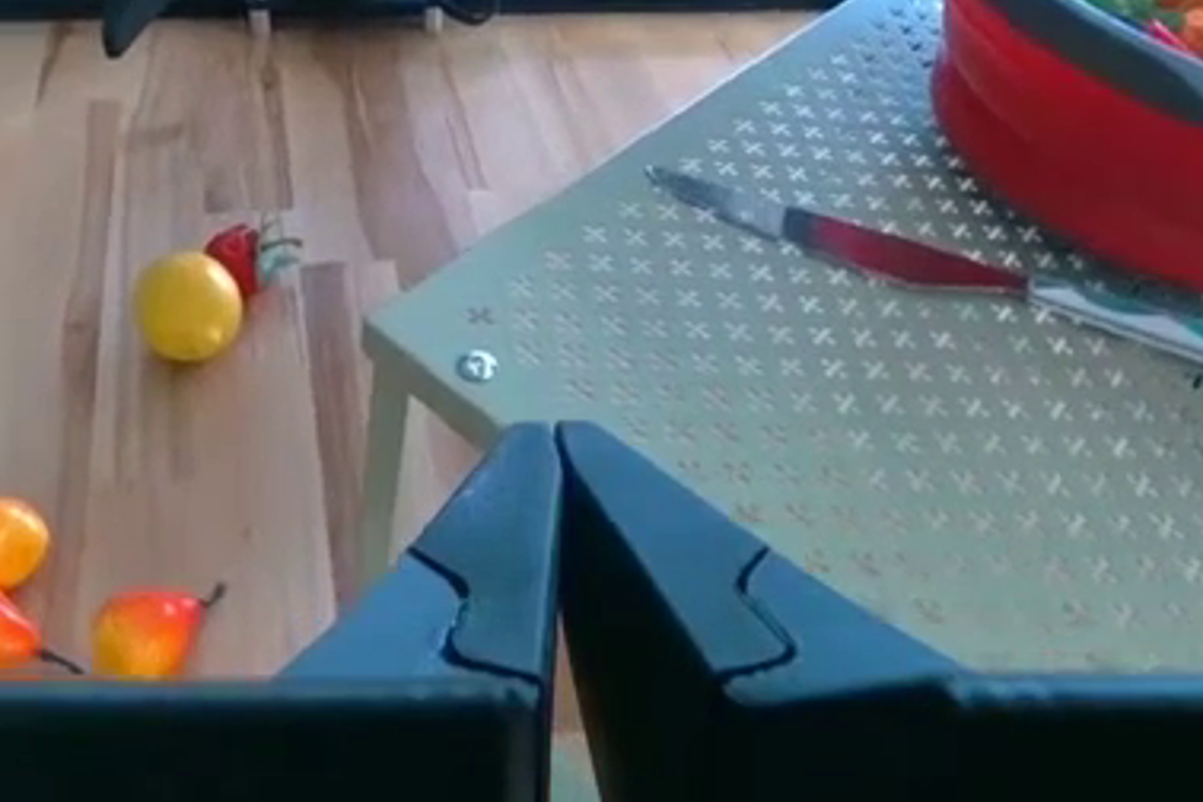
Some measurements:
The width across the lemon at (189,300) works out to 5 cm.
